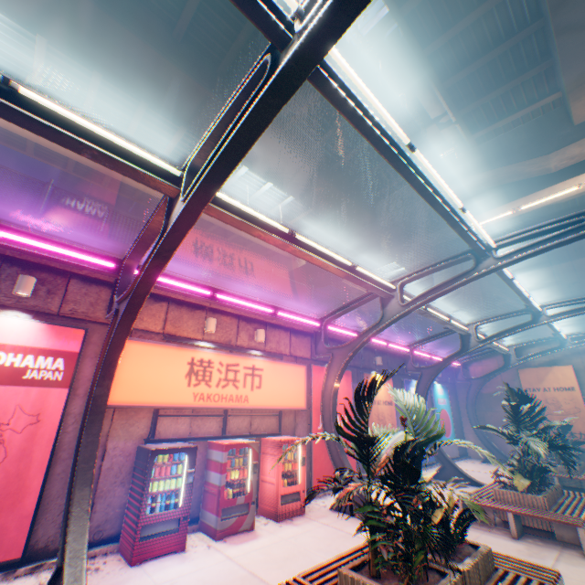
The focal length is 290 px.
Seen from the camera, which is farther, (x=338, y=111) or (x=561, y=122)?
(x=561, y=122)

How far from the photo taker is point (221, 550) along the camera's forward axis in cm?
638

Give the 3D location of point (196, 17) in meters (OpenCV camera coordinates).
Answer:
(-3.37, -9.61, 10.23)

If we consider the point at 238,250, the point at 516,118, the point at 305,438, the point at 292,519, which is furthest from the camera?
the point at 238,250

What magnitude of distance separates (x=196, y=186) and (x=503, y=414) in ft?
76.6

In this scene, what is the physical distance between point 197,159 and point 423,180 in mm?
4181

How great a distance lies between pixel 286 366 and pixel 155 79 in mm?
11395

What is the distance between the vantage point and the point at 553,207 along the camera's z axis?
757 inches

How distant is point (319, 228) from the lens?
21.8 meters

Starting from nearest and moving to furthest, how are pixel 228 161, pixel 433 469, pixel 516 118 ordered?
pixel 228 161 < pixel 516 118 < pixel 433 469

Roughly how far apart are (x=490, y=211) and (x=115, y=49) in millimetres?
17216

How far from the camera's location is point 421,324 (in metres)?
42.4

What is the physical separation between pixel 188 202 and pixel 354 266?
4.95 meters

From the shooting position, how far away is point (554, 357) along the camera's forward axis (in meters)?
18.1

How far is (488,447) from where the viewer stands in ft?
59.5

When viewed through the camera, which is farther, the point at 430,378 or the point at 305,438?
the point at 430,378

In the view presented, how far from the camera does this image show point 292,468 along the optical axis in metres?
8.98

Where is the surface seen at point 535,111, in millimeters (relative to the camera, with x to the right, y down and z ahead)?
(10929, -8171, 13172)

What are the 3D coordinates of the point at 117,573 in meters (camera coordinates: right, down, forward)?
(-3.26, 5.23, 5.45)

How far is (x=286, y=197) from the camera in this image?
1864 centimetres

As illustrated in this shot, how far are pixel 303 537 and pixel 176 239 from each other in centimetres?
754

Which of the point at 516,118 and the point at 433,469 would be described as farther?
the point at 433,469

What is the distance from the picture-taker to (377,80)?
13969 mm
